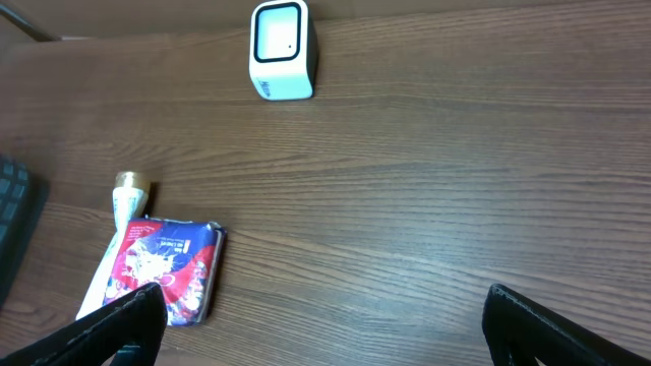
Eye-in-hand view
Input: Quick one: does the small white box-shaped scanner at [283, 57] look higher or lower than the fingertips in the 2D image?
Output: The small white box-shaped scanner at [283, 57] is higher in the 2D image.
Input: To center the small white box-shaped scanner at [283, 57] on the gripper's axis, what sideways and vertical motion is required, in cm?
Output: The gripper should go 5.8 cm to the left and 3.7 cm up.
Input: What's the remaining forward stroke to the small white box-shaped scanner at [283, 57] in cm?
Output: 42.4 cm or so.
